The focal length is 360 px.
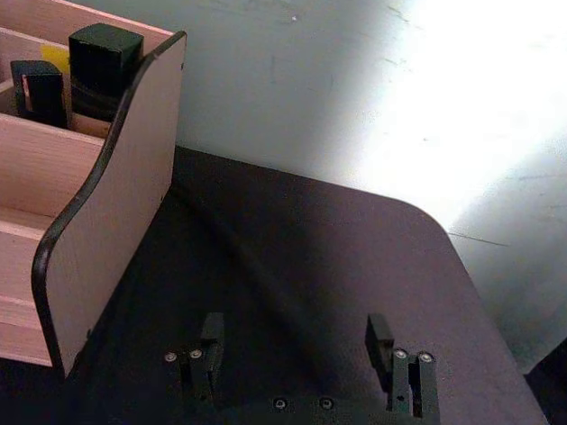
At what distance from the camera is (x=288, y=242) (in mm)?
318

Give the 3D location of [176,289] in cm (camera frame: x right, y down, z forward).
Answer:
(-7.5, 5.4, 24.7)

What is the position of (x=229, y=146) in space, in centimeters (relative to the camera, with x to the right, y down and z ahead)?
(-6.2, -7.6, 40.7)

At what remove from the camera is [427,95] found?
372 millimetres

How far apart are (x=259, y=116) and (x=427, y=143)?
19.4 centimetres

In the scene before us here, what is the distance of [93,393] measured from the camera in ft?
0.61

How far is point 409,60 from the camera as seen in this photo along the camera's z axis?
350 millimetres

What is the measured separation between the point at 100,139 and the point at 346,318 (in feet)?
0.69

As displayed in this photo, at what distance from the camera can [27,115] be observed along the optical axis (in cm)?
19.2

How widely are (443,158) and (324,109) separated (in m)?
0.16

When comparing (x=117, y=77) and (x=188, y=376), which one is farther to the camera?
(x=117, y=77)

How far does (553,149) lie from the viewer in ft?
1.34

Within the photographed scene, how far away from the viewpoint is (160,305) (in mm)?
234

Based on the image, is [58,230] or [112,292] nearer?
[58,230]

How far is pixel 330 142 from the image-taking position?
1.327 feet

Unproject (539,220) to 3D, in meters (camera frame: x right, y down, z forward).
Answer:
(0.341, 0.010, 0.472)

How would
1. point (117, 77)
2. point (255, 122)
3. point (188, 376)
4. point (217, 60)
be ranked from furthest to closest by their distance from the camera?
1. point (255, 122)
2. point (217, 60)
3. point (117, 77)
4. point (188, 376)

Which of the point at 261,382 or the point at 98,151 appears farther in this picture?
the point at 261,382

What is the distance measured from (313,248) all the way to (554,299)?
494 mm

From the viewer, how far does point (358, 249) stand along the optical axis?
34.1 centimetres

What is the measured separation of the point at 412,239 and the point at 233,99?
0.793 ft

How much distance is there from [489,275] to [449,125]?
276 millimetres

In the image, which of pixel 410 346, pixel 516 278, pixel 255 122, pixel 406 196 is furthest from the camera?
pixel 516 278
